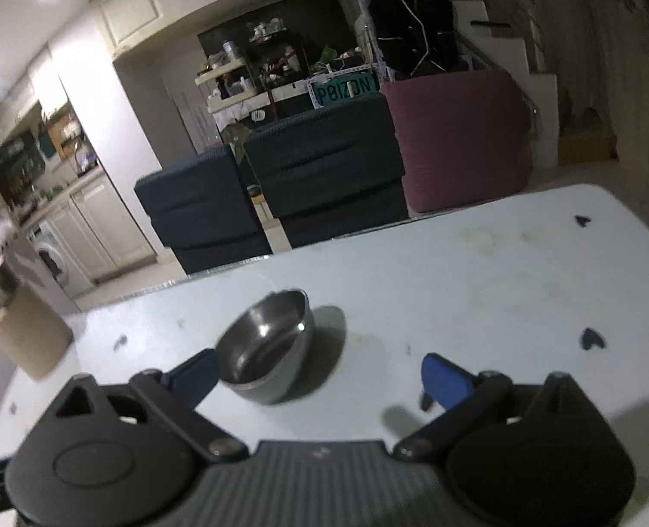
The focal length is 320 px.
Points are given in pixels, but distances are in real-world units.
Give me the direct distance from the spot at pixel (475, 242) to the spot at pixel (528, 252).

Measured point to point, the spot at pixel (475, 242) and the spot at pixel (528, 252) are 66 millimetres apart.

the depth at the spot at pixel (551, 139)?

Along the camera's viewing axis, the spot at pixel (551, 139) is 1641 millimetres out.

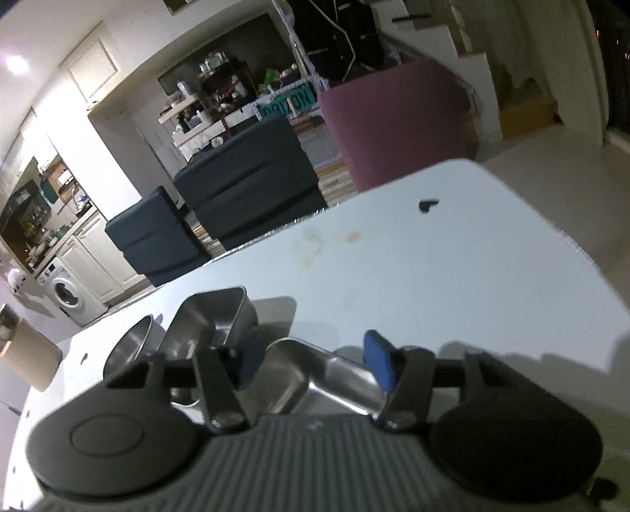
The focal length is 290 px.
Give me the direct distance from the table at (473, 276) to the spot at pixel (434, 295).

Measured point to point, the table at (473, 276) and the spot at pixel (434, 295) are 40 millimetres apart.

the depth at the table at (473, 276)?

Along the camera's viewing axis, the table at (473, 276) is 233 millimetres out.

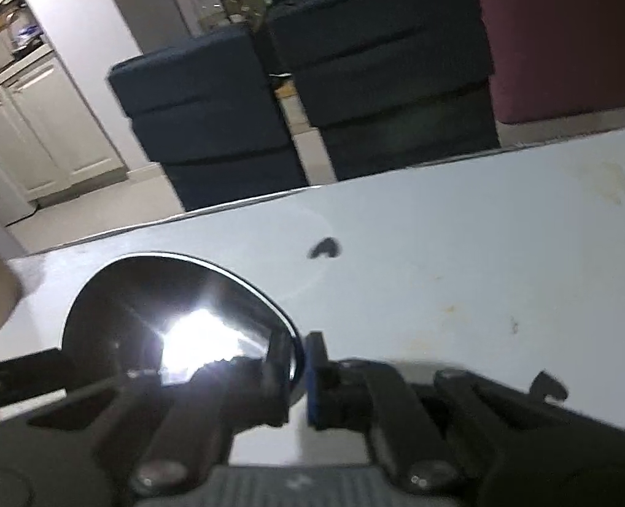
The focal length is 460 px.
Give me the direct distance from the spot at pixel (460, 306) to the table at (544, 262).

Measured point to point, the spot at pixel (460, 306) and the table at (544, 262) are 75 millimetres apart.

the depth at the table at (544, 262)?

Along the camera's viewing axis, the table at (544, 262) is 313 millimetres out.

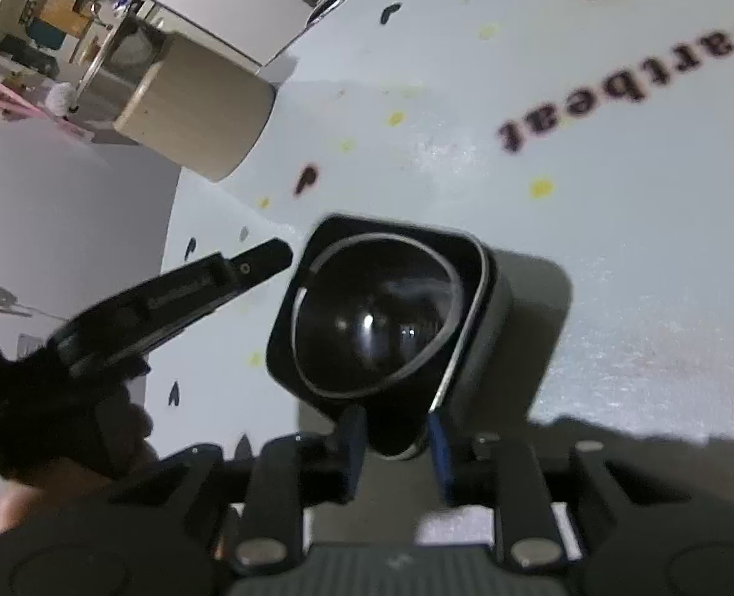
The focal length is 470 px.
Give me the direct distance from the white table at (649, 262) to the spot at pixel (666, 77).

Measured point to point, the white table at (649, 262) and the spot at pixel (666, 77) are 111 millimetres apart.

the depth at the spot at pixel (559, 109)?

Along the camera's viewing axis, the spot at pixel (559, 109) is 234 millimetres out.

